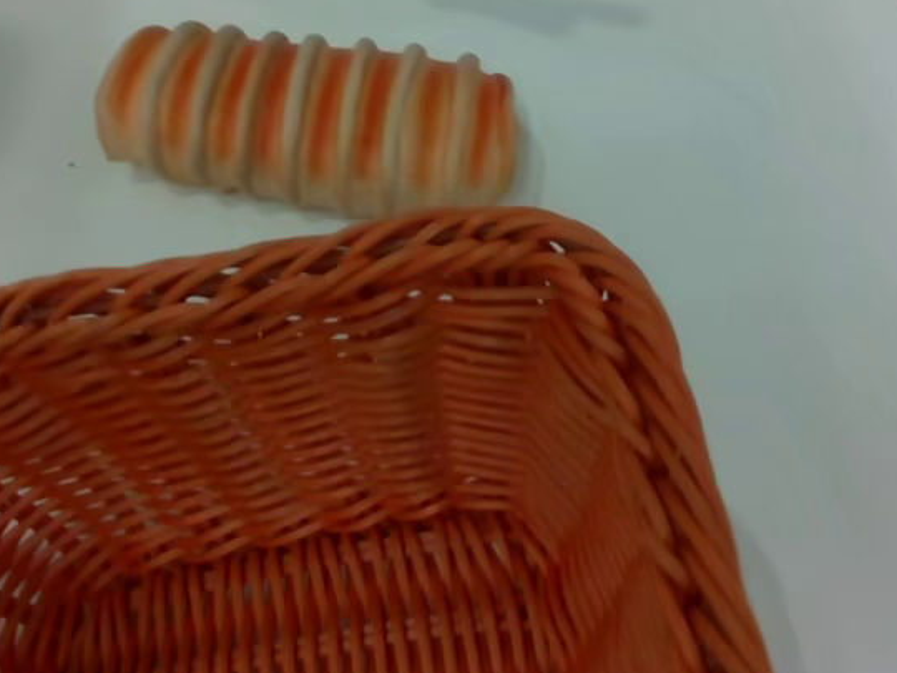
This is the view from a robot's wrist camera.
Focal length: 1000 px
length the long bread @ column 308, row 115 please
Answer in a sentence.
I'd put the long bread @ column 308, row 115 at 0.136 meters.
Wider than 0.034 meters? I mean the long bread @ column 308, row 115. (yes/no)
yes
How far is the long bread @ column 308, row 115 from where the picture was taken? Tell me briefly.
0.312 meters.
